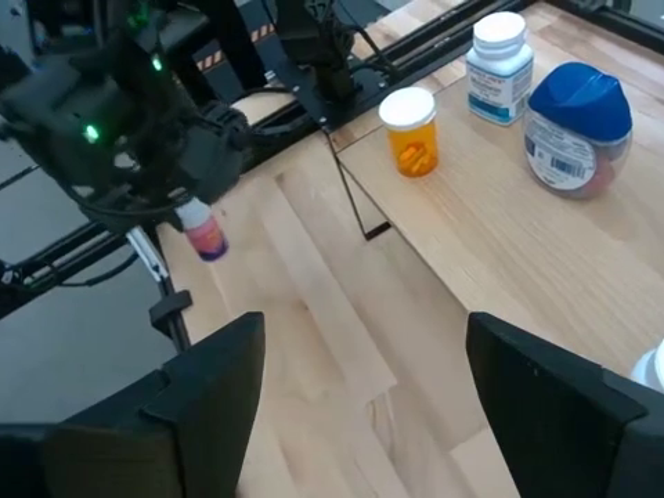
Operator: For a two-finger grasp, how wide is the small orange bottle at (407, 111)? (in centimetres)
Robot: 3.8 cm
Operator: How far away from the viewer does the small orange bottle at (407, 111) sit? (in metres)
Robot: 0.360 m
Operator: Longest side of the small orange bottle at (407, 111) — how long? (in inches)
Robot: 3.0 in
